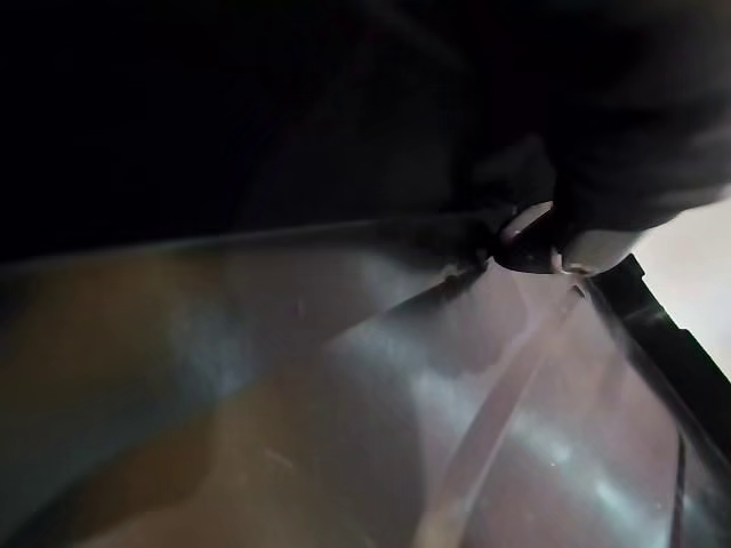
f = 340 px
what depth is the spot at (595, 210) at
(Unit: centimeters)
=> 6.6
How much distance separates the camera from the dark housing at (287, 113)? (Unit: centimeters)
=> 5.3
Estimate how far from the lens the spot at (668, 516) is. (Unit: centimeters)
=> 13.7
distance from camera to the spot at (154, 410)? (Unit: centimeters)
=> 7.3
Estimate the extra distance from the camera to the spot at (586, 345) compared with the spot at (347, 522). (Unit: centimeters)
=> 7.9
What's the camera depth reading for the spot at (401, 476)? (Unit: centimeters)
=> 7.0
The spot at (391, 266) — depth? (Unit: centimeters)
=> 8.4
